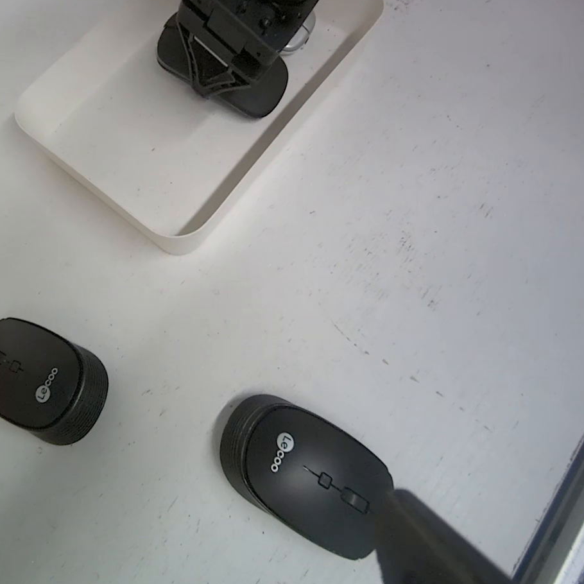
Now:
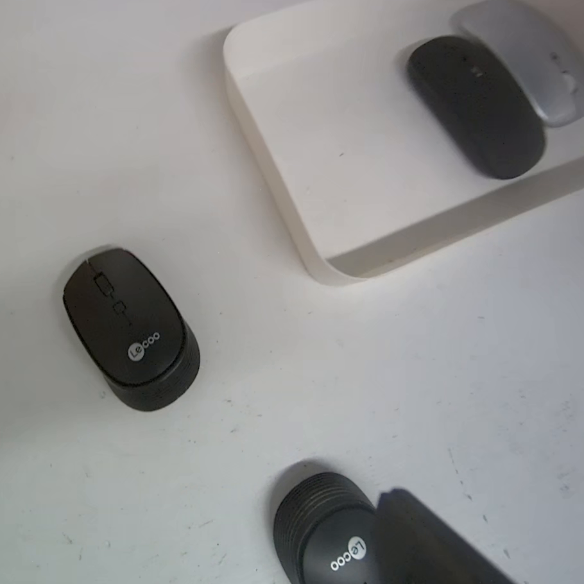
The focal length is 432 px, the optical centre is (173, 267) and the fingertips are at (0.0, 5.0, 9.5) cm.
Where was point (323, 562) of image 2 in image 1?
[266, 471]
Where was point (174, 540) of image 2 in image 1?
[151, 536]
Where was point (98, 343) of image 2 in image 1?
[9, 406]
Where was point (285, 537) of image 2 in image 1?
[232, 471]
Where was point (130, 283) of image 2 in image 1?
[18, 341]
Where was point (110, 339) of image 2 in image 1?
[17, 396]
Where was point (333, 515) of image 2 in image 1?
[257, 427]
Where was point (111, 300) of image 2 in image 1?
[7, 364]
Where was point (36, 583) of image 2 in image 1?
out of view
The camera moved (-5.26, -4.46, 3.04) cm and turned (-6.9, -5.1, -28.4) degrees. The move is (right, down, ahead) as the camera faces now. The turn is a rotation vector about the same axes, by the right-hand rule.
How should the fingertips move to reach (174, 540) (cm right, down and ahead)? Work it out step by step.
Match in image 1: (151, 536)
Lens distortion: small
Corrected for the turn = (151, 536) rotated by (6.9, 5.1, 28.4) degrees = (84, 438)
Shift in y = 438 − 540 = -102 px
Pixels from centre = 438 − 267 = 171 px
Depth = (focal length × move down − pixels from centre × move ahead) ÷ shift = (432 × (-4.46) − 171 × 3.04) ÷ (-102) = (-1926.72 − 519.84) ÷ (-102) = -2446.56 ÷ (-102) = 24.0 cm
Right of the camera ≈ 0.1 cm
Down from the camera ≈ 14.2 cm
From the fingertips = (right, down, depth) − fingertips = (0.1, 14.2, 24.0) − (0.0, 5.0, 9.5) = (0.1, 9.2, 14.5) cm
Between the fingers? no
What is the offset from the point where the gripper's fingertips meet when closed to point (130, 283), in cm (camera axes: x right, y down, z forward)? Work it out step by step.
Match in image 1: (18, 341)
Lens distortion: small
Corrected for the turn = (18, 341) rotated by (6.9, 5.1, 28.4) degrees = (56, 218)
Shift in x = 56 − 130 = -74 px
Pixels from centre = 56 − 173 = -117 px
Depth = (focal length × move right − pixels from centre × move ahead) ÷ shift = (432 × (-5.26) − (-117) × 3.04) ÷ (-74) = (-2272.32 − (-355.68)) ÷ (-74) = -1916.64 ÷ (-74) = 25.9 cm
Right of the camera = (x − centre x) × depth ÷ focal length = (130 − 173) × 25.9 ÷ 432 = -2.6 cm
Down from the camera = (y − centre y) × depth ÷ focal length = (283 − 267) × 25.9 ÷ 432 = 1.0 cm
From the fingertips = (right, down, depth) − fingertips = (-2.6, 1.0, 25.9) − (0.0, 5.0, 9.5) = (-2.6, -4.0, 16.4) cm
Between the fingers? no
